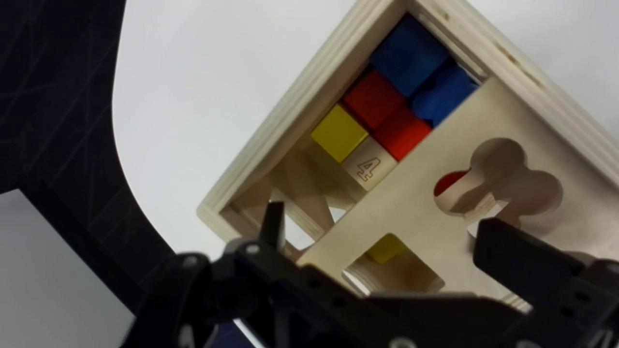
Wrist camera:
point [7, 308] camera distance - 114.8 cm
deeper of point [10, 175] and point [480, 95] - point [10, 175]
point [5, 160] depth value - 141.6 cm
